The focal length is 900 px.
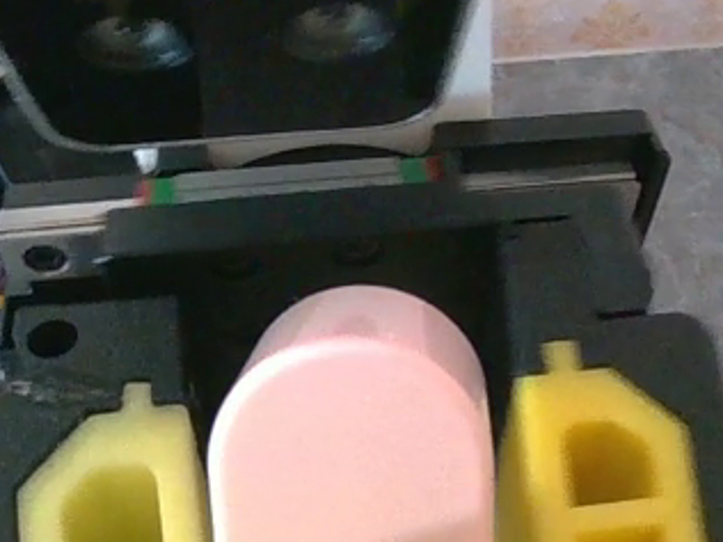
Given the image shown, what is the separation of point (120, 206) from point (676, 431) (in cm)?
7.7

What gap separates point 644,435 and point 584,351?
0.041 feet

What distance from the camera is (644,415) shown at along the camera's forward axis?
10.7 cm

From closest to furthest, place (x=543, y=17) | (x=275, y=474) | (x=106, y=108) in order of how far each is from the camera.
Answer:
(x=275, y=474) → (x=106, y=108) → (x=543, y=17)

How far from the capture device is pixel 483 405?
7.1 cm

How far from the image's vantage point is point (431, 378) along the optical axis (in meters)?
0.07

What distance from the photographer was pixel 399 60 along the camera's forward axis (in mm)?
88

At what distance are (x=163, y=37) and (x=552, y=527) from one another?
0.07 m

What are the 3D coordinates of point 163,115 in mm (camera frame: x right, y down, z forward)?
(-20, -16, 93)

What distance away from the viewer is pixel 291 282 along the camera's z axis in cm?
12.2

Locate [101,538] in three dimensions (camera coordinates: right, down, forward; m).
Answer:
(-0.031, 0.032, 0.107)

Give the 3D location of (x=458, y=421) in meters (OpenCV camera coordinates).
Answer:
(0.007, 0.011, 0.065)

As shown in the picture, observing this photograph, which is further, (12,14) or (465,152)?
(465,152)

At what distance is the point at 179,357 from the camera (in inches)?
4.37

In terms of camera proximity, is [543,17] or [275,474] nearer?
[275,474]

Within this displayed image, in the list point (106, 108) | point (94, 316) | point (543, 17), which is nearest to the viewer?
point (106, 108)

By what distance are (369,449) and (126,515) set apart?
54 millimetres

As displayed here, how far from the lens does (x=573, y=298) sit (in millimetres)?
114

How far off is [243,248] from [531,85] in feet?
1.62

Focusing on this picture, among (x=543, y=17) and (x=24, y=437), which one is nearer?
(x=24, y=437)

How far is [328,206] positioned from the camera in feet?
0.40

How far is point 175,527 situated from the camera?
0.10 m

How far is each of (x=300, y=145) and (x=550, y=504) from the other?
62mm
